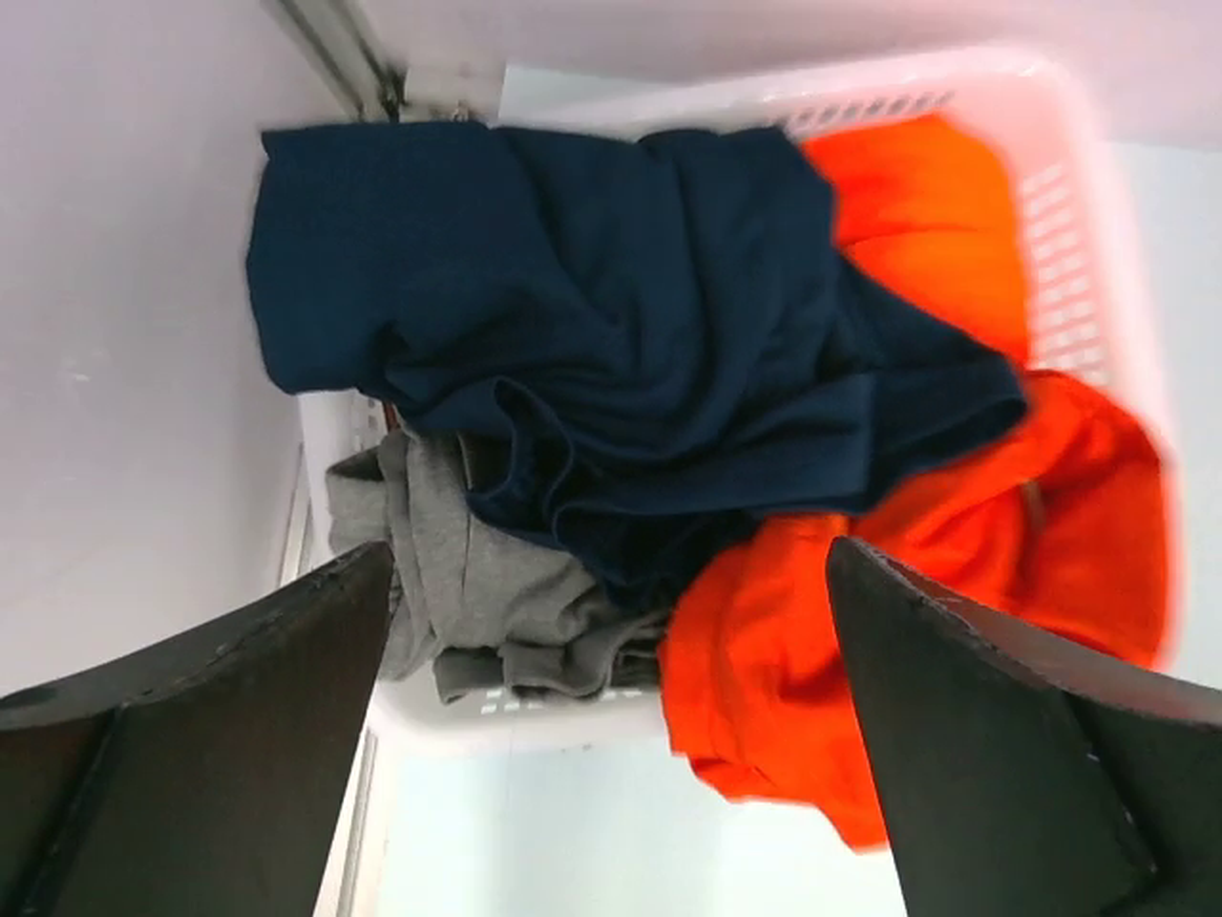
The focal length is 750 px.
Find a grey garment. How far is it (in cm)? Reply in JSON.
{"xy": [472, 587], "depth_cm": 29.1}
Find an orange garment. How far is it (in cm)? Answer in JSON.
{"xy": [1041, 526], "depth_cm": 27.8}
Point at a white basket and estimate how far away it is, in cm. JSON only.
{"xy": [1093, 329], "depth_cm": 31.4}
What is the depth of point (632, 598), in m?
0.297
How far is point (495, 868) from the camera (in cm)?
40.5
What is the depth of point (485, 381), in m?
0.265
